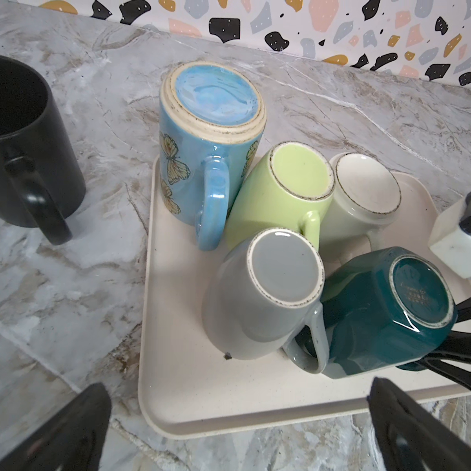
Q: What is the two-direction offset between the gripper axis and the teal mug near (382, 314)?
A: Right 89 mm, then down 24 mm
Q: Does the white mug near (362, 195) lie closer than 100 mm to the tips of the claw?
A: No
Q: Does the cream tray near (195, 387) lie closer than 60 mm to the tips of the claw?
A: No
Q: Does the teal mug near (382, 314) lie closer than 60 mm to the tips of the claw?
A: No
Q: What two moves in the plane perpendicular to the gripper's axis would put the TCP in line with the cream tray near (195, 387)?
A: Left 37 mm, then down 103 mm
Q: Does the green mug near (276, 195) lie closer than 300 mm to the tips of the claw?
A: Yes
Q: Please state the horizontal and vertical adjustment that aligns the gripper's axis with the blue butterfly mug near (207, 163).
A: Left 25 mm, then up 51 mm
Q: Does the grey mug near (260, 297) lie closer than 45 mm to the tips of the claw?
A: No
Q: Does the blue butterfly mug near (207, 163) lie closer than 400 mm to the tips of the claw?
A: Yes
